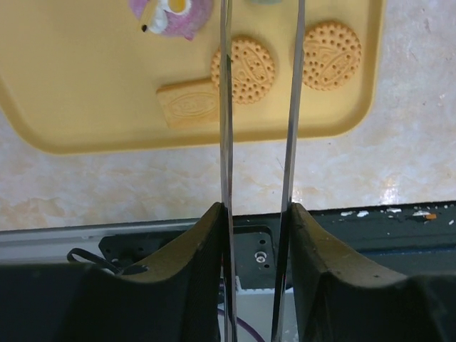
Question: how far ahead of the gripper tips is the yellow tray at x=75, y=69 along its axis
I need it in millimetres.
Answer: Around 139 millimetres forward.

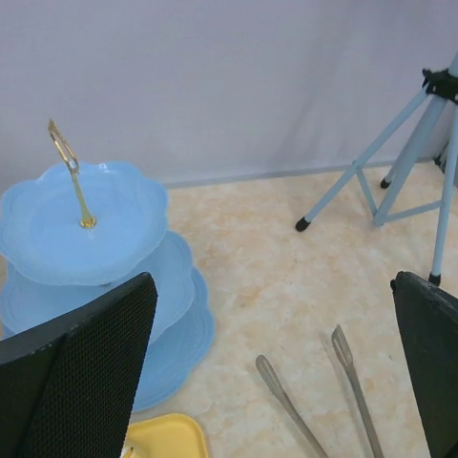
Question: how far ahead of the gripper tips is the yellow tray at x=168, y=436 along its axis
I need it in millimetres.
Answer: Around 38 millimetres forward.

